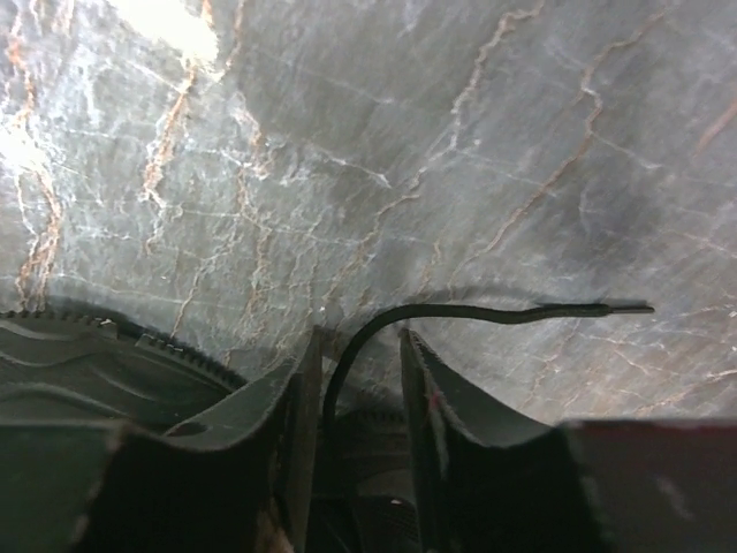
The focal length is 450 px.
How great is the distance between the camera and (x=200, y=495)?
0.049m

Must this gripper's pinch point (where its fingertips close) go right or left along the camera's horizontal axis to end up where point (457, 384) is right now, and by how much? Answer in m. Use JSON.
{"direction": "right", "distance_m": 0.022}

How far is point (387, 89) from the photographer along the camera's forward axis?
4.05 inches

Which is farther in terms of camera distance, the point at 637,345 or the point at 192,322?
the point at 637,345

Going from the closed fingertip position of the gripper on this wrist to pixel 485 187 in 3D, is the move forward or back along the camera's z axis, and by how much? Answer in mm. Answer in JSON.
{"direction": "back", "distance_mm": 28}

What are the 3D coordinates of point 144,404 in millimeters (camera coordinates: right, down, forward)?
(-62, 35, 124)

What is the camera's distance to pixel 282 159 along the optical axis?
0.364 feet

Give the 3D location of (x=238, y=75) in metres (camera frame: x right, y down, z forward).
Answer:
(-0.028, -0.044, 0.098)

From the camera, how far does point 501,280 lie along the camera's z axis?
143mm

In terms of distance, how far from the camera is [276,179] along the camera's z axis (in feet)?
0.375

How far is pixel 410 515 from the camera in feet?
0.514

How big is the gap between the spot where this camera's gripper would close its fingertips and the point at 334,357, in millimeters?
15

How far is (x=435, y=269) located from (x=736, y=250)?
9.9 centimetres

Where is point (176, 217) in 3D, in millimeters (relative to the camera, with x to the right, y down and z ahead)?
(-50, -16, 118)

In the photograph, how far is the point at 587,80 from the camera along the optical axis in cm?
10.6

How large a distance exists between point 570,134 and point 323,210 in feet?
0.219

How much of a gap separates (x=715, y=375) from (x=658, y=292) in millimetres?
69

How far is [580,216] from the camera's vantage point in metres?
0.130

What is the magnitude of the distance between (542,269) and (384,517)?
9.7cm

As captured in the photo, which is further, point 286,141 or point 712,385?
point 712,385

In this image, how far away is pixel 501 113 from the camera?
10.9 centimetres

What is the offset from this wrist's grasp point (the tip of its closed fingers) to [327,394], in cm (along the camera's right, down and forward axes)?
(-1.3, 2.3, 2.0)

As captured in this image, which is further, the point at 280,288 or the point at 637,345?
the point at 637,345

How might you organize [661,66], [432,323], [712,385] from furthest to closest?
[712,385], [432,323], [661,66]

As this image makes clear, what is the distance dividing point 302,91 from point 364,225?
0.039m

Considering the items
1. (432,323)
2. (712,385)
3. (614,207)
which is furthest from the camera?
(712,385)

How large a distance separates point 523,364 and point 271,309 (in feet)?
0.320
